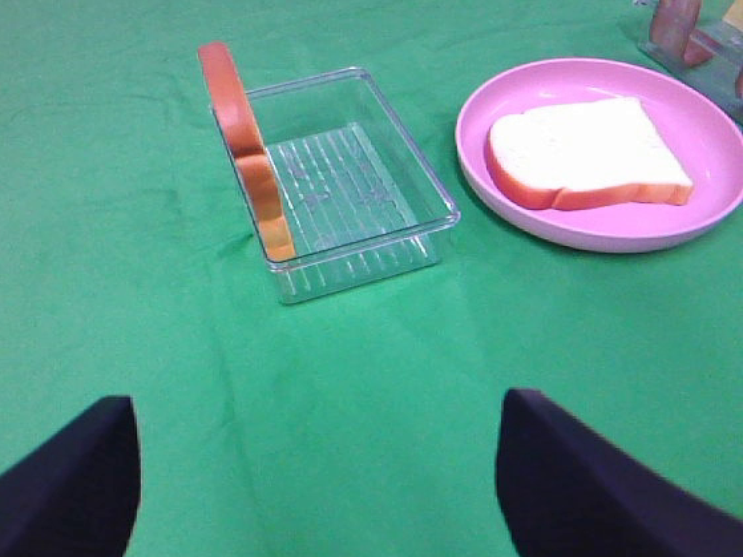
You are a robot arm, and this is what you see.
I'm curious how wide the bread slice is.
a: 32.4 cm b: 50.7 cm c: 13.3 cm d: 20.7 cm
c
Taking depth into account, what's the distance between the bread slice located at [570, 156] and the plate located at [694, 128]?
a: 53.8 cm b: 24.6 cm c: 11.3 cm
c
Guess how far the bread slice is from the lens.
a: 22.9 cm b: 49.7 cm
b
